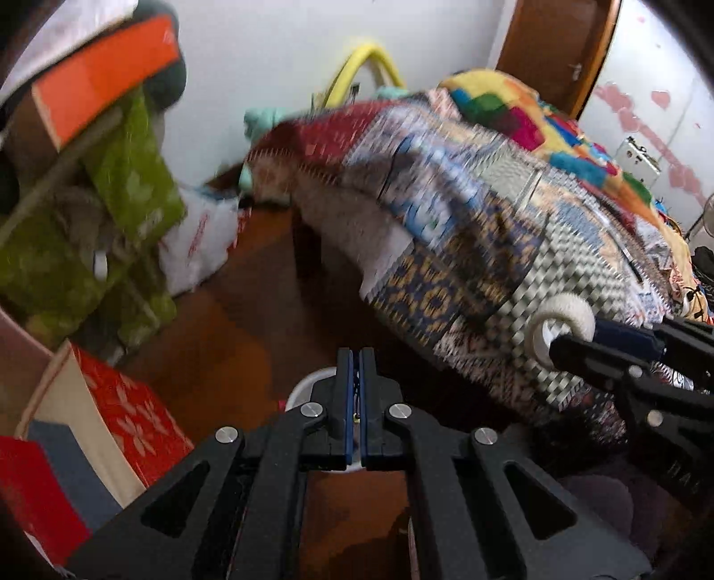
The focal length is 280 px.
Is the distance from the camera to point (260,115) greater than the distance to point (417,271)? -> yes
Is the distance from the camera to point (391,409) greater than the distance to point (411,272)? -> no
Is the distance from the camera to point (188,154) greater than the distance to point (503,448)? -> yes
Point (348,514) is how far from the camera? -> 18 in
